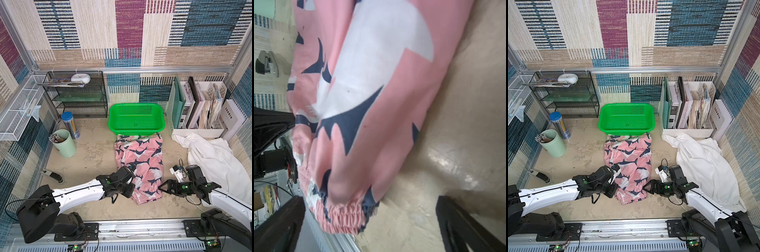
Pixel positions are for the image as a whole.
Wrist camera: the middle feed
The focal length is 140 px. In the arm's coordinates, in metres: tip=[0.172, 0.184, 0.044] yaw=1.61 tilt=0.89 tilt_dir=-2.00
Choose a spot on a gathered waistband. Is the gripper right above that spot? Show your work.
Gathered waistband: pixel (345, 215)
Where the gripper would land: (374, 204)
Error right in the image ~ -0.015 m
Error up in the image ~ -0.009 m
Image right, in the arm's axes = (cos(yaw), sin(yaw)) = (cos(1.61), sin(1.61)) = (-0.039, 0.999)
Image up, in the arm's axes = (-sin(yaw), cos(yaw)) = (-0.999, -0.039)
Move = error right * image right + error up * image up = -0.015 * (-0.039, 0.999) + (-0.009) * (-0.999, -0.039) = (0.010, -0.015) m
Goal = tip + move = (0.172, 0.184) + (0.010, -0.015) = (0.182, 0.169) m
Distance to move = sqrt(0.010**2 + (-0.015)**2) = 0.018 m
Lined up (within 0.02 m)? 0.018 < 0.02, so yes
